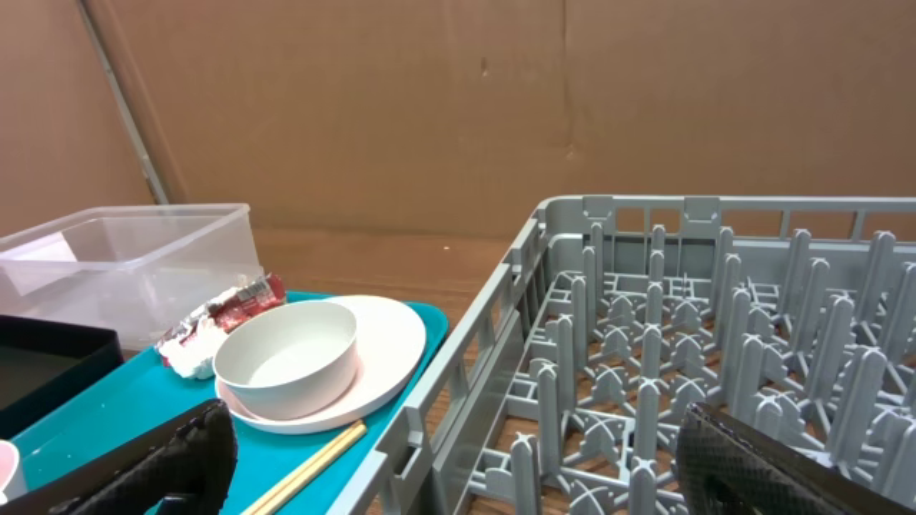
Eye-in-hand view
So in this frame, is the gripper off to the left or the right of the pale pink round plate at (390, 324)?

Right

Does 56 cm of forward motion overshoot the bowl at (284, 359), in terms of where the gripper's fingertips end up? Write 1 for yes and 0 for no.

1

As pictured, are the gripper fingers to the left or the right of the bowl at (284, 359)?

Right

